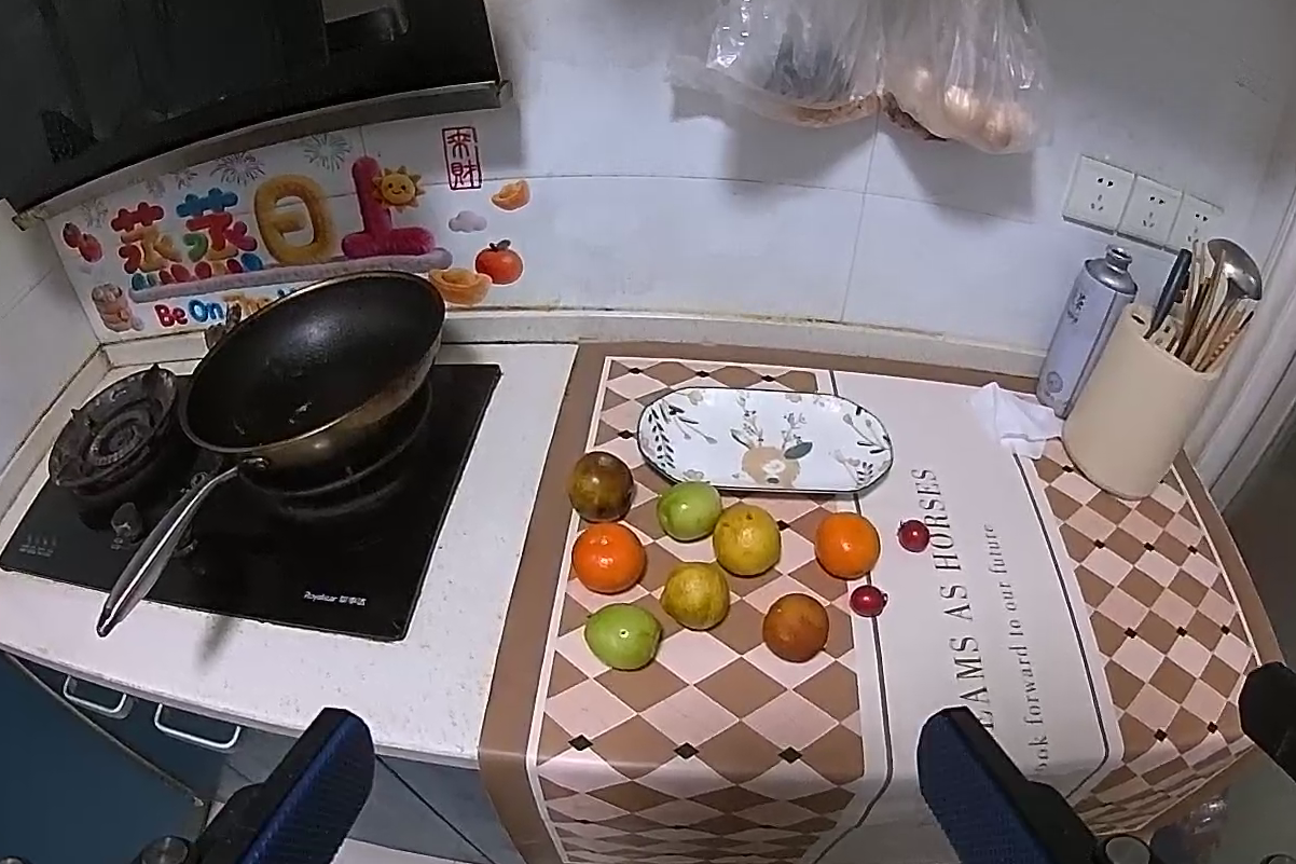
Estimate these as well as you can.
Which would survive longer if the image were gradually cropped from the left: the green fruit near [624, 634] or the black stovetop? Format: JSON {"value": "the green fruit"}
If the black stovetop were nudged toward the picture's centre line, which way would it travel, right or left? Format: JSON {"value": "right"}
